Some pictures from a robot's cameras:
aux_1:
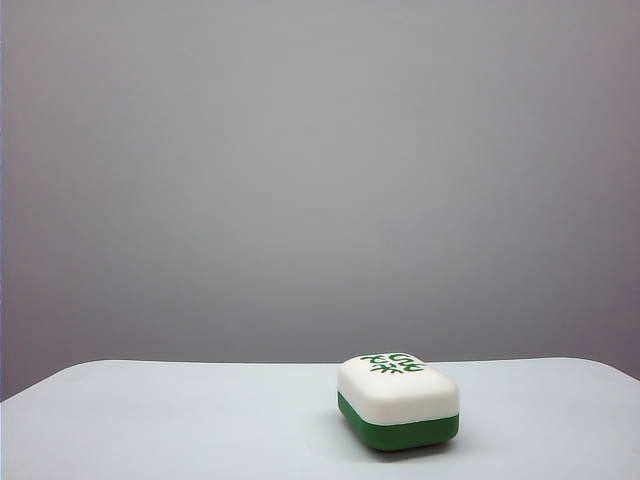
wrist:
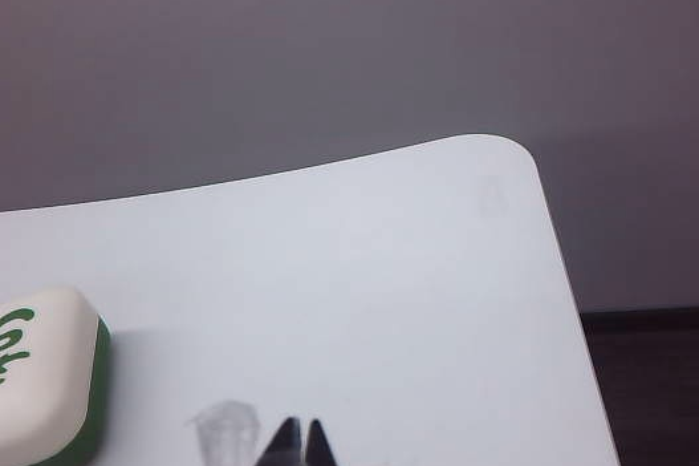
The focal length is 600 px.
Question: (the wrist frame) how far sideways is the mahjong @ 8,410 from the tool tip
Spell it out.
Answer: Sixteen centimetres to the left

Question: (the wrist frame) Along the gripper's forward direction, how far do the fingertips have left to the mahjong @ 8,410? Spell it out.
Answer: Twelve centimetres

